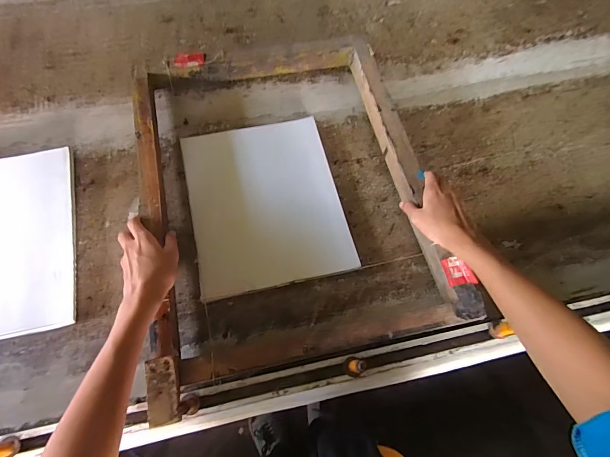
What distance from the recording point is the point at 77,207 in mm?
515

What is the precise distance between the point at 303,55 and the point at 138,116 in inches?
11.53

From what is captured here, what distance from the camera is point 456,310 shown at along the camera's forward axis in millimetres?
460

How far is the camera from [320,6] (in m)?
0.74

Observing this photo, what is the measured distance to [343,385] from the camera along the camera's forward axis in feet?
1.50

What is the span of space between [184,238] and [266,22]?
1.551 feet

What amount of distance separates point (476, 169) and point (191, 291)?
0.48m

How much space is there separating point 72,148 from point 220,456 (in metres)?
1.04

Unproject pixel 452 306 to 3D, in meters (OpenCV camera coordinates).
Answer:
(0.181, 0.096, 0.463)

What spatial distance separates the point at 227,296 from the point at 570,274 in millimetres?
486

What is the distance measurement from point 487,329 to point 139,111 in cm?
57.1

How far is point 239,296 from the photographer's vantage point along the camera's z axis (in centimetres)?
48.7

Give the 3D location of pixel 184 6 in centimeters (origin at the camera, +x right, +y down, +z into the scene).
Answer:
(-24.4, -44.8, 71.7)

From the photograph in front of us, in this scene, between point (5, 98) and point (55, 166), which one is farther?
point (5, 98)

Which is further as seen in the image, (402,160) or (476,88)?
(476,88)

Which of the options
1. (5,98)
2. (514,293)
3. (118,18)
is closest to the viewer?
(514,293)

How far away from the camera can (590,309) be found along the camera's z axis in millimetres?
509

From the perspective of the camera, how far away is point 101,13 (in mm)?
676

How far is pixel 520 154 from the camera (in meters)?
0.63

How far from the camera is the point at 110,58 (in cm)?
63.7

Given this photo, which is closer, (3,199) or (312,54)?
(3,199)

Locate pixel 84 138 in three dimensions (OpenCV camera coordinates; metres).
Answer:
(-0.356, -0.145, 0.563)

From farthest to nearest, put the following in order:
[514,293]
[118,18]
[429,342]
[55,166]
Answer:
[118,18] > [55,166] > [429,342] > [514,293]
